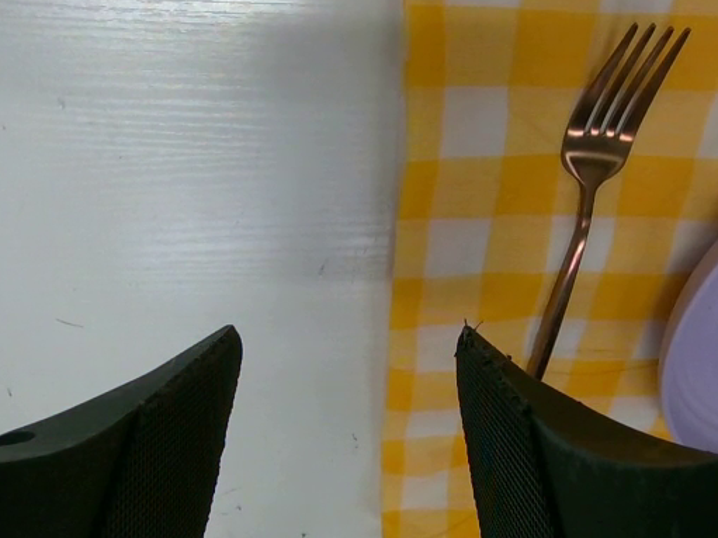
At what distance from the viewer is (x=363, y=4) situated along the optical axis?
18.4cm

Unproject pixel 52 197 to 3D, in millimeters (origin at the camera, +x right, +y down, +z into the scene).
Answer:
(-120, -28, 217)

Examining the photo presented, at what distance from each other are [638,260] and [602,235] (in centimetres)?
2.2

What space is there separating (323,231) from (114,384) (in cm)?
13.1

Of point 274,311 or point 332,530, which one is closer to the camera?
point 274,311

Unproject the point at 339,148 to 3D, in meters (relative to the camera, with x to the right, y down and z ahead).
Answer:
(-0.007, -0.046, 0.209)

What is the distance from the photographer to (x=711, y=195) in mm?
217

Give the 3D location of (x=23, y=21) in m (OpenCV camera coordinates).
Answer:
(-0.113, -0.083, 0.186)

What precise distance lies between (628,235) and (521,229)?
4.6 centimetres

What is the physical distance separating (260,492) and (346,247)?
162 mm

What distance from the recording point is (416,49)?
187 millimetres

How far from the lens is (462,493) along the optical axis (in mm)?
292

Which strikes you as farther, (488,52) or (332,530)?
(332,530)

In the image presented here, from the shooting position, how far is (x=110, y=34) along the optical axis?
0.19 m

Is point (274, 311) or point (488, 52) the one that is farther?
point (274, 311)

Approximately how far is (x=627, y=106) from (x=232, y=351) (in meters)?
0.16

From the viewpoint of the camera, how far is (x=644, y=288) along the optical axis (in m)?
0.24

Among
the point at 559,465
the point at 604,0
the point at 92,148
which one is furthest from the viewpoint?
the point at 92,148

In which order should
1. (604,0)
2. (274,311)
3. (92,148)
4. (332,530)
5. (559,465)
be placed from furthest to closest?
(332,530)
(274,311)
(92,148)
(604,0)
(559,465)

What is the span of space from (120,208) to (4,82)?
0.06 m

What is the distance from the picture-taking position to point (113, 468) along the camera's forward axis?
7.8cm

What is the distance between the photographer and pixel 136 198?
218 mm

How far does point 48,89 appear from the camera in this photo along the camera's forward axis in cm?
19.6
